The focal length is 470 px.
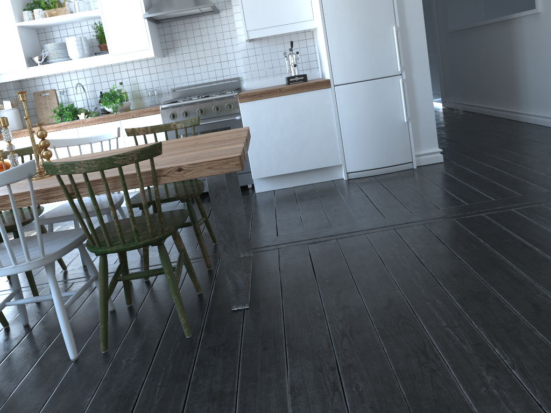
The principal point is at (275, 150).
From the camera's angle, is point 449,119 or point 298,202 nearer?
point 298,202

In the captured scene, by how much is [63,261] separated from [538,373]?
2.66m

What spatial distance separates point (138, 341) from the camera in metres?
2.01

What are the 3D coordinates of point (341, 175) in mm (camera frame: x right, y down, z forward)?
(579, 224, 4161)

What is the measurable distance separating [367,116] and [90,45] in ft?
9.18

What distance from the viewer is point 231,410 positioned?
1.50 meters

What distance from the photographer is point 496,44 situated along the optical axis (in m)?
5.67

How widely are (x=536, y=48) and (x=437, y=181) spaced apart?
90.7 inches

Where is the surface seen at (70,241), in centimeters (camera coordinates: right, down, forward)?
(-89, 40, 207)

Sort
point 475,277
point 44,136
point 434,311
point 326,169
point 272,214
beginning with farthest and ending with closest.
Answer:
point 326,169 → point 272,214 → point 44,136 → point 475,277 → point 434,311

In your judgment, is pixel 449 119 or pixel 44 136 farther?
pixel 449 119

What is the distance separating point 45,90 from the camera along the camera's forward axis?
4.75 metres

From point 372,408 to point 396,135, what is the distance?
2.87 m

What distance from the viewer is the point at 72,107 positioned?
4399 mm

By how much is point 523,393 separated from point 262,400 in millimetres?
776

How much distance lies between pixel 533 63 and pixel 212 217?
372 centimetres

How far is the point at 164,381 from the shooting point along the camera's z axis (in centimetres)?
170

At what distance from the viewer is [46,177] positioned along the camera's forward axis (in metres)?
2.20

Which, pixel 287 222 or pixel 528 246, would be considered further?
pixel 287 222

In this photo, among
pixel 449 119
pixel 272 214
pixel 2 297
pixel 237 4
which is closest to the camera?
pixel 2 297

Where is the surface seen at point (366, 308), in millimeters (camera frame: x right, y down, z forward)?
(378, 659, 1963)

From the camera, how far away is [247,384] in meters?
1.61

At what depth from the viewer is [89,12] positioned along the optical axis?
4270 millimetres
